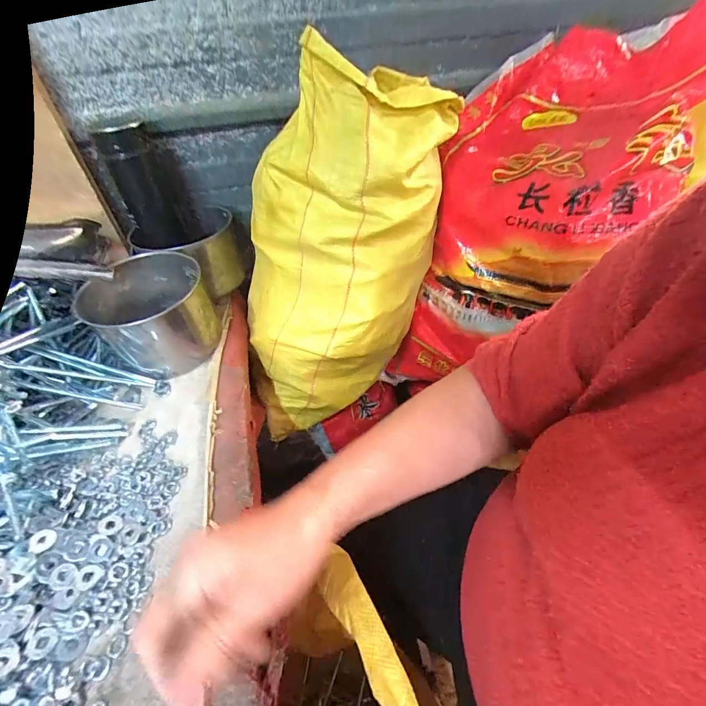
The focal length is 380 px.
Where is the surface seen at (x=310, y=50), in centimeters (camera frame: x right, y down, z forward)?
(-3.8, -27.5, 34.1)

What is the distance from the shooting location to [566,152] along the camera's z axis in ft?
1.489

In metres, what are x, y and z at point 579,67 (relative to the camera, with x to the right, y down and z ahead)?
(0.312, -0.393, 0.518)

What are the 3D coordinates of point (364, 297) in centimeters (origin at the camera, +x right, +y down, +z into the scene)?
(1.5, -6.8, 46.5)

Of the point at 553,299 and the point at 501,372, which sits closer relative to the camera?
the point at 501,372

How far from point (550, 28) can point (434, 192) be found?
0.324m

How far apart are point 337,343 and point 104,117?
0.384 metres

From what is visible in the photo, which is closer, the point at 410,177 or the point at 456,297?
the point at 410,177

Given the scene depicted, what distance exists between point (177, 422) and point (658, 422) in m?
0.406

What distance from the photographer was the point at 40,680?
253mm

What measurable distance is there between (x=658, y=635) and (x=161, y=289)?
1.756 feet

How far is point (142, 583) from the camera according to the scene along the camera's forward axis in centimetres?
29.7

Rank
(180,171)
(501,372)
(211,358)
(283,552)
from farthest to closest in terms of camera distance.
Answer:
1. (180,171)
2. (211,358)
3. (501,372)
4. (283,552)

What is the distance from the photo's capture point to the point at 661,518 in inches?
6.40

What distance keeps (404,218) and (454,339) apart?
18.3cm

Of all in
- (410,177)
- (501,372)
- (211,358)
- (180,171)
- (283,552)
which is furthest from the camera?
(180,171)

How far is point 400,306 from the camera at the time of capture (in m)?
0.499

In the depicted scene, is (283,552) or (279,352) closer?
(283,552)

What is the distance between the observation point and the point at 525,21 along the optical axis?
475mm

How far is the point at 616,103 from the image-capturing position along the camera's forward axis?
48.7 centimetres

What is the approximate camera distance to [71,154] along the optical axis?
17.32 inches

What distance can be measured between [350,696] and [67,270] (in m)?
0.639

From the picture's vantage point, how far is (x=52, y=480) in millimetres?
354
